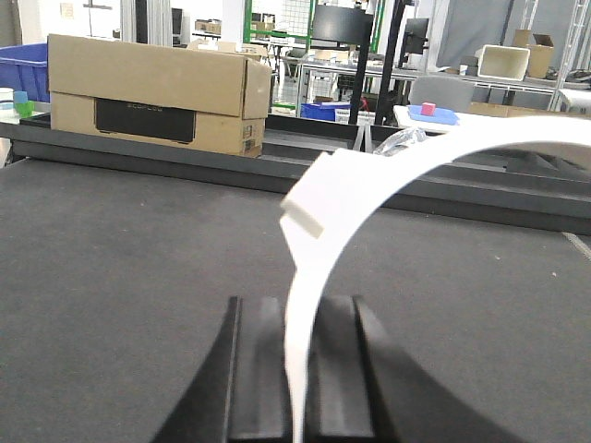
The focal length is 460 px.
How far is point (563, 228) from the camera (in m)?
1.003
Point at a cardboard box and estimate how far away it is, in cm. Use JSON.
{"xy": [152, 92], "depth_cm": 102.2}
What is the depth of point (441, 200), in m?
1.006
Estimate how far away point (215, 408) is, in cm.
7.5
